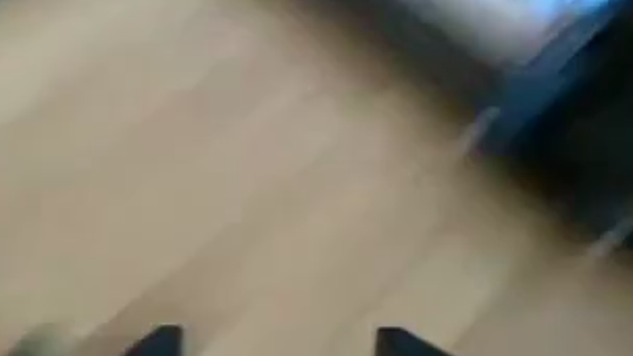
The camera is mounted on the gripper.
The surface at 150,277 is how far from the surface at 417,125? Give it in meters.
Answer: Best guess: 0.226 meters.
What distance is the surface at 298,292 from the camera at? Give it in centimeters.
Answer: About 39.8 centimeters from the camera.
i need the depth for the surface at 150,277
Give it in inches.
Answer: 14.8 inches.
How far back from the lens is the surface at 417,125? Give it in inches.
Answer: The depth is 19.7 inches.
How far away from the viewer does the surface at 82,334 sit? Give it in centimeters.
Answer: 34.7 centimeters from the camera.
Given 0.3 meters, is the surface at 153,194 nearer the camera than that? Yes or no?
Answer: No
